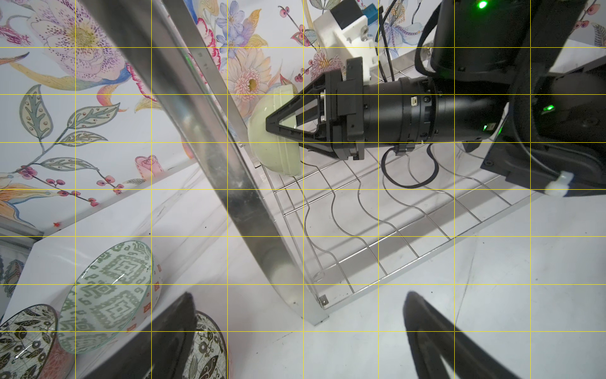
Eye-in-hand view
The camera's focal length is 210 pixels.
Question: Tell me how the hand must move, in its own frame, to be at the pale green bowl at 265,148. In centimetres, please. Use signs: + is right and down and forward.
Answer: [-4.0, -0.6, 19.8]

